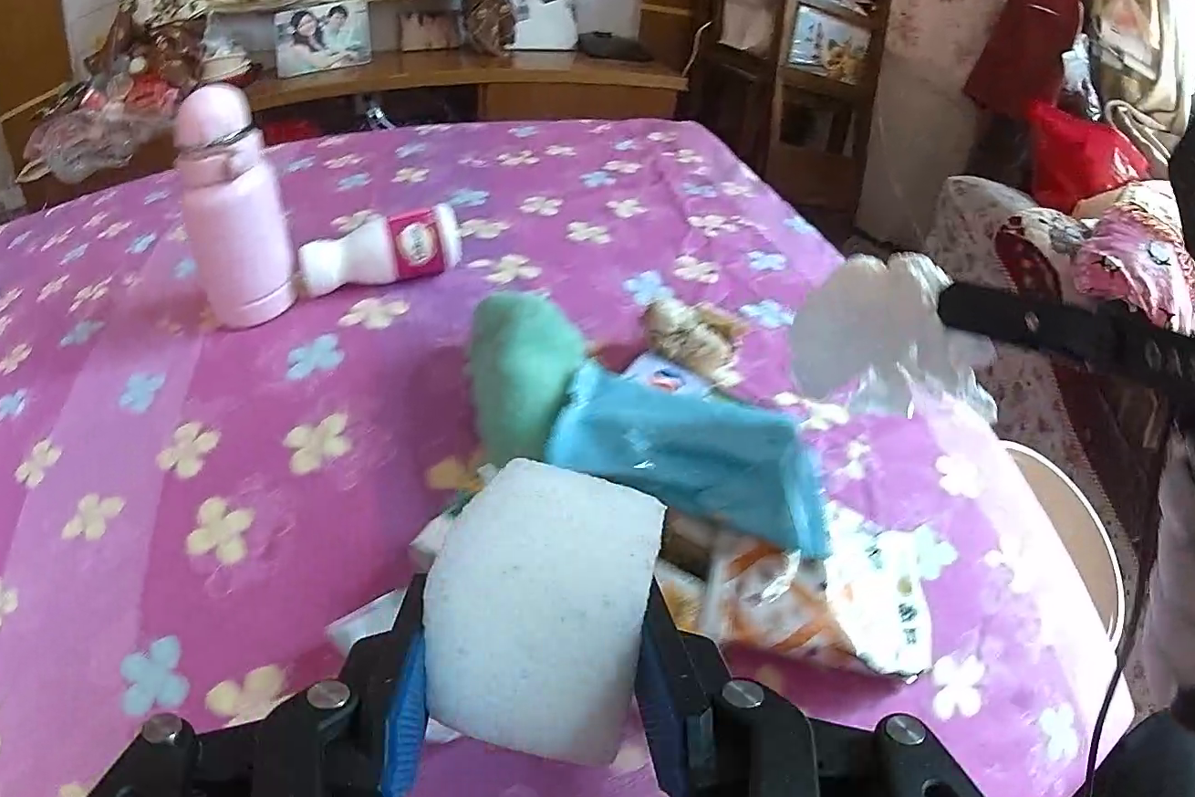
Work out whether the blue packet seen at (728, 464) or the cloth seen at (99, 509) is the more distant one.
The cloth is the farther one.

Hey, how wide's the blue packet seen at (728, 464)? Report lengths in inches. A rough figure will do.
About 2 in.

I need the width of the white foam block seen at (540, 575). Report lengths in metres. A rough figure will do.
Close to 0.04 m.

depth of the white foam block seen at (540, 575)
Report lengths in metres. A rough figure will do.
The depth is 0.10 m.

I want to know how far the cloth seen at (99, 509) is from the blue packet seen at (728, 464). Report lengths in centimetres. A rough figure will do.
Estimated: 33 cm.

